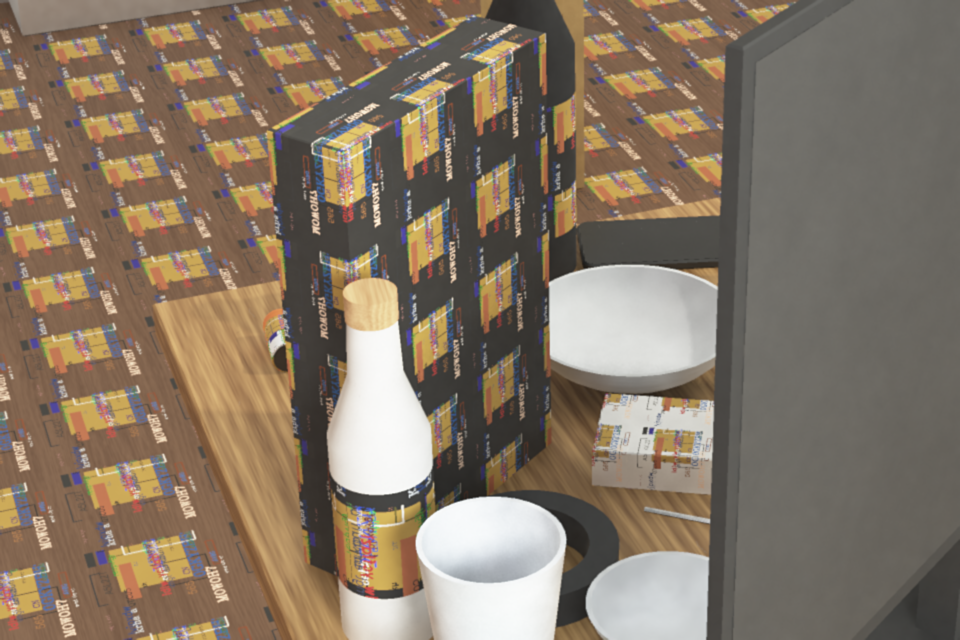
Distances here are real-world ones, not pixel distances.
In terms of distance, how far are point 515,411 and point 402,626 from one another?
0.653 ft

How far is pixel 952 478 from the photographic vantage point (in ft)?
3.674

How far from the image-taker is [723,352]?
87.0cm

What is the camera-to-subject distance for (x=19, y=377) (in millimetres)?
2810

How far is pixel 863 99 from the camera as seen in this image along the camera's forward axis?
2.934 ft

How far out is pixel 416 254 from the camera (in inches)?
48.86

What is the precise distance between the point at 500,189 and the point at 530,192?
0.118 feet

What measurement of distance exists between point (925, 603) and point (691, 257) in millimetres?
475

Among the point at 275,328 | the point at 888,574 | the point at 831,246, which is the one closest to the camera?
the point at 831,246

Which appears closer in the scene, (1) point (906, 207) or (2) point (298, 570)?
(1) point (906, 207)

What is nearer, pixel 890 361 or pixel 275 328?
pixel 890 361

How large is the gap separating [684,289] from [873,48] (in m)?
0.683

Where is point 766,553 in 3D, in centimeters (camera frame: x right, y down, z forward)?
(13.0, 10.6, 95.3)

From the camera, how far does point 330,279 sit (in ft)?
3.950

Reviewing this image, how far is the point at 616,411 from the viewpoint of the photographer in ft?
4.670

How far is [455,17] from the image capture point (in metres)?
3.844

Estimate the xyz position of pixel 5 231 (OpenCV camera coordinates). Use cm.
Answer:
(-71.4, -13.3, 317.2)
